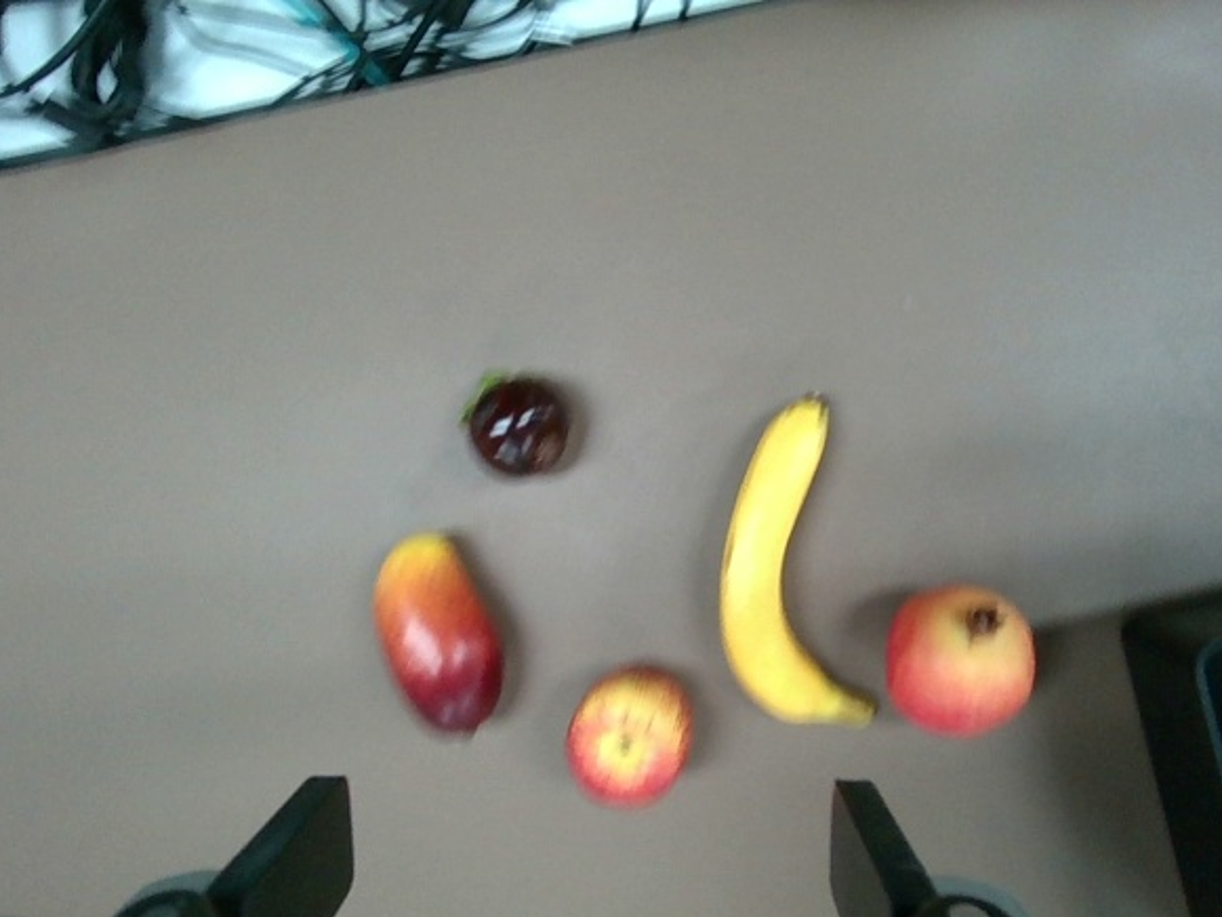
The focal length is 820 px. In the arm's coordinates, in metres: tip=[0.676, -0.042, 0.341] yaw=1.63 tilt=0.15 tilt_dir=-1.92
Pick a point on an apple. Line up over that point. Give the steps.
Apple: pixel (629, 737)
Where the gripper would land: (705, 598)
Gap right in the image ≈ -0.038 m
Gap up in the image ≈ -0.068 m
Image right, in the arm's axes = (cos(yaw), sin(yaw)) = (cos(1.63), sin(1.63)) = (-0.059, 0.998)
Image up, in the arm's axes = (-sin(yaw), cos(yaw)) = (-0.998, -0.059)
Move = gap right · image right + gap up · image up = -0.038 · (-0.059, 0.998) + (-0.068) · (-0.998, -0.059) = (0.070, -0.034) m
Goal = tip + move = (0.676, -0.042) + (0.070, -0.034) = (0.746, -0.076) m
Distance to move = √(0.070² + (-0.034)²) = 0.078 m
Lined up already (within 0.02 m)? 0.078 ≥ 0.02, so no
